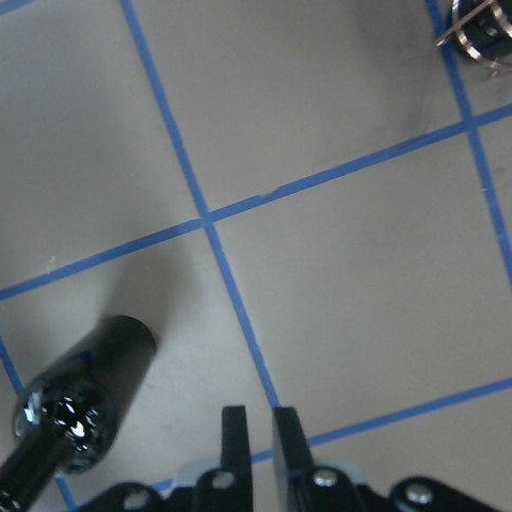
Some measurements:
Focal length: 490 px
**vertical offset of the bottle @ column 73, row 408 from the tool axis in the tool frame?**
Down 5.3 centimeters.

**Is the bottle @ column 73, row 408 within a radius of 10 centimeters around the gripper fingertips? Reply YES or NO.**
NO.

